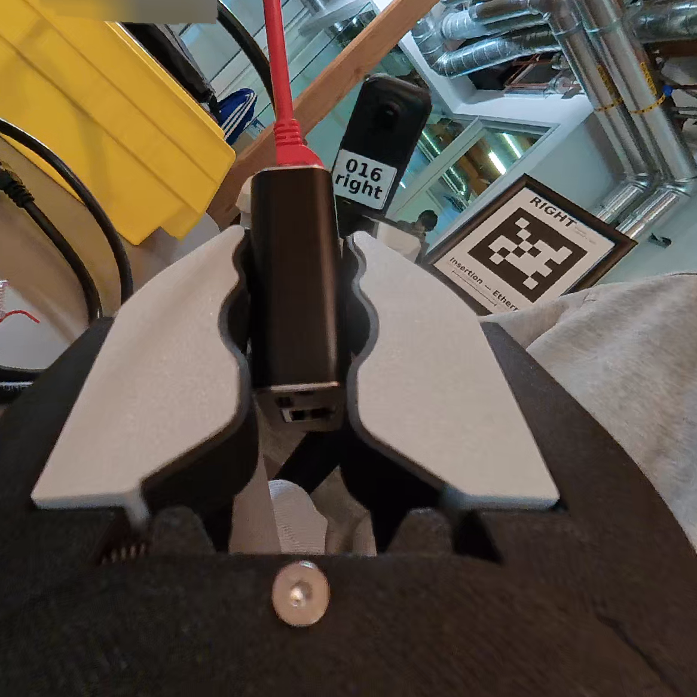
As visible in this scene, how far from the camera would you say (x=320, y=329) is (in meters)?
0.107

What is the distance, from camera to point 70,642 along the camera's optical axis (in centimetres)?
5.0

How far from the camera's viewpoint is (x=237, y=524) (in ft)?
0.703

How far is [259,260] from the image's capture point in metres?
0.109

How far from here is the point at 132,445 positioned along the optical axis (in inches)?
2.77

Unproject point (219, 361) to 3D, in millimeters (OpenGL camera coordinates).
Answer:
(-23, -1, -83)

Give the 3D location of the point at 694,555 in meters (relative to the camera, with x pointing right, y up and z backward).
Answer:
(0.040, -0.023, -0.066)

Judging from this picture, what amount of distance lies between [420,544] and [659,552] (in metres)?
0.028

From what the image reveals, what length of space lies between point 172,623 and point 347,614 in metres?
0.017

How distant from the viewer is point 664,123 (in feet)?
8.530

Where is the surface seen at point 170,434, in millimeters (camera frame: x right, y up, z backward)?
(-27, -12, -72)

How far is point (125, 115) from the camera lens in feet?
0.922

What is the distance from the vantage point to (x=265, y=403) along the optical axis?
11.1 cm

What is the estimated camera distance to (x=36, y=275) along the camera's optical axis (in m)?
0.211
